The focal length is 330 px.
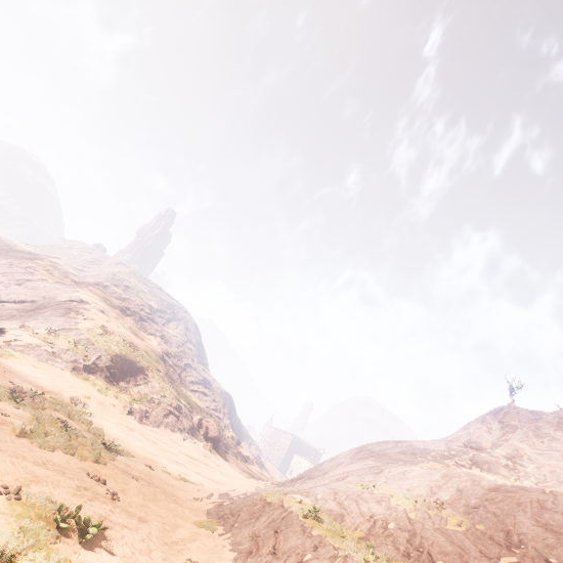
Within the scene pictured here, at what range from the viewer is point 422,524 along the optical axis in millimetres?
12240

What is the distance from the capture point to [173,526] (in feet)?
35.3

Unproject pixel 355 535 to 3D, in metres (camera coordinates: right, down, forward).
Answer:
(2.69, 9.40, 11.61)

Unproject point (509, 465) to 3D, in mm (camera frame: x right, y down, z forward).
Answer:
(18586, 15248, 26947)

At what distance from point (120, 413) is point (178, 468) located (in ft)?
27.7

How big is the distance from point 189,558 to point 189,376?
55281 mm

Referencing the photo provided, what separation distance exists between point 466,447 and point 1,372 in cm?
3916

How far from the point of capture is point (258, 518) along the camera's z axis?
1247 cm

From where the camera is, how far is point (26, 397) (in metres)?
14.9

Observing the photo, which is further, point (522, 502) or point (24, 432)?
point (522, 502)

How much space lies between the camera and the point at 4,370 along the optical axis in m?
18.9

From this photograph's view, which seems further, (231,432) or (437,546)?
(231,432)

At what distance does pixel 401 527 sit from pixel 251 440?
7221 cm

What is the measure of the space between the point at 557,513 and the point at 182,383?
5337 centimetres

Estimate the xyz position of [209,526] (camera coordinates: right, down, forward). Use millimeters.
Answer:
(-2756, 9325, 11699)

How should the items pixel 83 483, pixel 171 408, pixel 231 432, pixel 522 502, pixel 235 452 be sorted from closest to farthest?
pixel 83 483 → pixel 522 502 → pixel 171 408 → pixel 235 452 → pixel 231 432

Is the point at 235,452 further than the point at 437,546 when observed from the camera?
Yes

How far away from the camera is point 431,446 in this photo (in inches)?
1286

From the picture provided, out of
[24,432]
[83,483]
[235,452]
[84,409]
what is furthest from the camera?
[235,452]

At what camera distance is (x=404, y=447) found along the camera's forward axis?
32.4 meters

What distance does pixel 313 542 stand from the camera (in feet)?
32.8

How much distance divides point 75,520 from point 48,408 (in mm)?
12216

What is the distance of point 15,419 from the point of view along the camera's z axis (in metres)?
12.2
